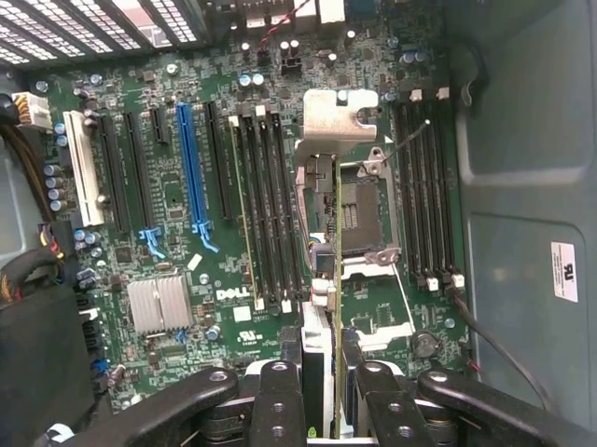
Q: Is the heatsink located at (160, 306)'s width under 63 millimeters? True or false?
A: True.
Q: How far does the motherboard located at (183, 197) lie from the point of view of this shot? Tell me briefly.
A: It's roughly 291 millimeters from the lens.
